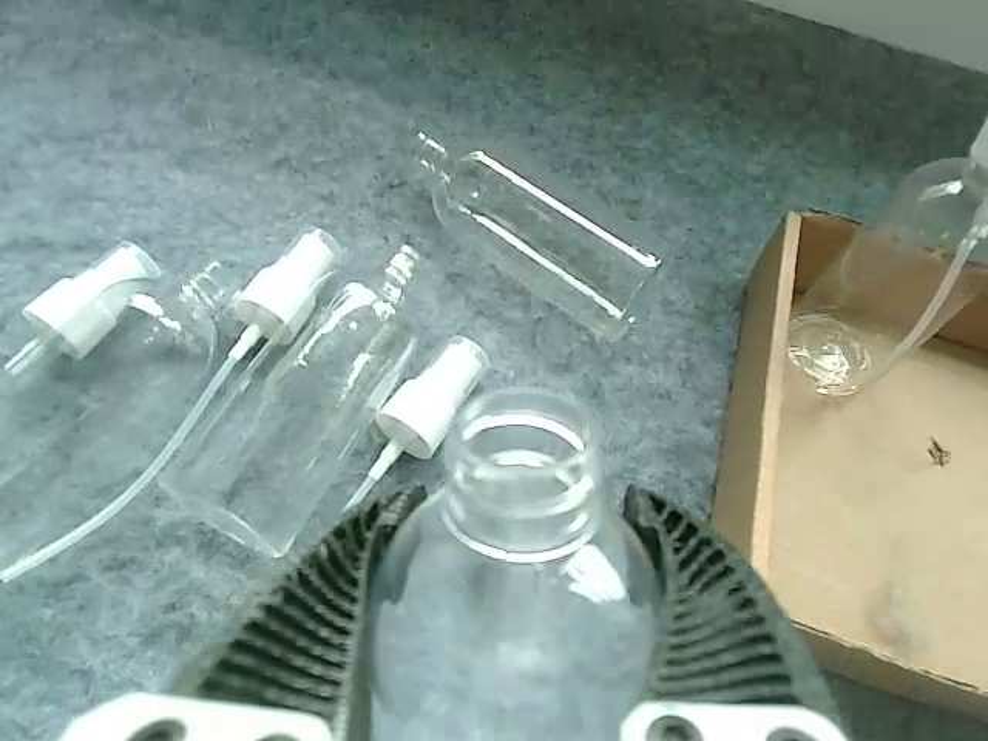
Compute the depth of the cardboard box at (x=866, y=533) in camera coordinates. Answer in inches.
9.7 inches or so.

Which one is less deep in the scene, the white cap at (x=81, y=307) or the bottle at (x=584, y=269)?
The closer one is the white cap.

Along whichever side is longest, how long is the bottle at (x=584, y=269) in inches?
Around 4.6 inches long.

